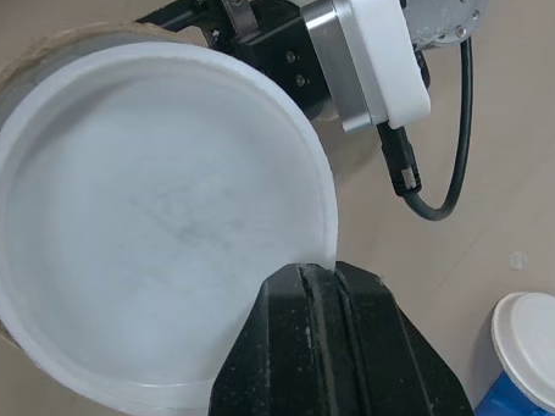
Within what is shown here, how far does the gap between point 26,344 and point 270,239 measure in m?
0.051

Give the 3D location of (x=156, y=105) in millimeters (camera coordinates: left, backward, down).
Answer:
(23, -91, -19)

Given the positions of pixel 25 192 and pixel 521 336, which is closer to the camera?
pixel 25 192

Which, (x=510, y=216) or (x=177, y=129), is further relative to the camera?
(x=510, y=216)

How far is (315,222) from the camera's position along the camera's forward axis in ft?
0.341

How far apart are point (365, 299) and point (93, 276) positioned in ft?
0.182

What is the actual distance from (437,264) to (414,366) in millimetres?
304

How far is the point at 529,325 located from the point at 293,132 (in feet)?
1.202

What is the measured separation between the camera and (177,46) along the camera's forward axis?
0.083 m

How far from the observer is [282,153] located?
0.101 metres

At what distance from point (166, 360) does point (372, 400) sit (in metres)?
0.056

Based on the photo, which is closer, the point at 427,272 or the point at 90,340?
the point at 90,340

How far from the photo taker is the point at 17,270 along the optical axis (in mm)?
85

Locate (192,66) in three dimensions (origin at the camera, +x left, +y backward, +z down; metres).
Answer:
(0.015, -0.086, -0.025)

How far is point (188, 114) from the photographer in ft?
0.307

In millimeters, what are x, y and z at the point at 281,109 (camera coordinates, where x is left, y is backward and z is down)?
(-1, -96, -19)

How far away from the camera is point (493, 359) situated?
1.320 ft

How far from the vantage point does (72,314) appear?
0.092 meters

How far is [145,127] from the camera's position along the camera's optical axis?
0.094 m

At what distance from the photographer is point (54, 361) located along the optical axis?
8.7 centimetres
